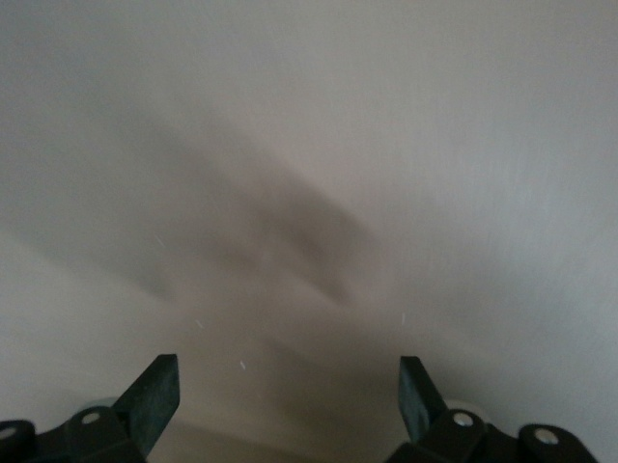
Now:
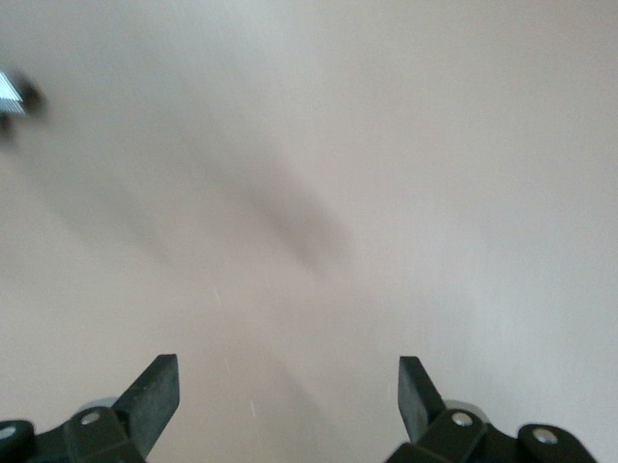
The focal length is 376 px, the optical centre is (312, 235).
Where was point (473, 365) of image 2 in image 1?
[509, 267]
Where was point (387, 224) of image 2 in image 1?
[361, 94]
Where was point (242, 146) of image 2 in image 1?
[125, 19]
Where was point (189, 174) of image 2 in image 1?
[66, 80]
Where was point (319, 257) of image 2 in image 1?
[275, 163]
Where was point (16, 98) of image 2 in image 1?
out of view
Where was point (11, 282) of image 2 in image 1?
out of view
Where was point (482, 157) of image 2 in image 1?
out of view
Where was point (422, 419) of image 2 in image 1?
on the gripper
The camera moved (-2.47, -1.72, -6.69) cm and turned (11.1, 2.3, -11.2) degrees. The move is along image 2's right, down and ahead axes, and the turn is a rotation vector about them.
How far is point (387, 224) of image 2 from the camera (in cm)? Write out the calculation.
Match in image 1: (361, 94)
Lens distortion: small
With the camera's turn undone = (361, 94) rotated by (-11.1, -2.3, 11.2) degrees = (362, 182)
Shift in y = 182 - 224 = -42 px
Pixels from centre = 182 - 235 = -53 px
Depth = (focal length · move down - pixels from centre · move ahead) / shift = (376 · (-1.72) - (-53) · (-6.69)) / (-42) = (-646.72 - 354.57) / (-42) = -1001.29 / (-42) = 23.8 cm
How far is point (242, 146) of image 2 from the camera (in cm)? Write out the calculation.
Match in image 1: (125, 19)
Lens distortion: small
With the camera's turn undone = (125, 19) rotated by (-11.1, -2.3, 11.2) degrees = (160, 74)
Shift in x = 160 - 242 = -82 px
Pixels from centre = 160 - 312 = -152 px
Depth = (focal length · move right - pixels from centre · move ahead) / shift = (376 · (-2.47) - (-152) · (-6.69)) / (-82) = (-928.72 - 1016.88) / (-82) = -1945.6 / (-82) = 23.7 cm
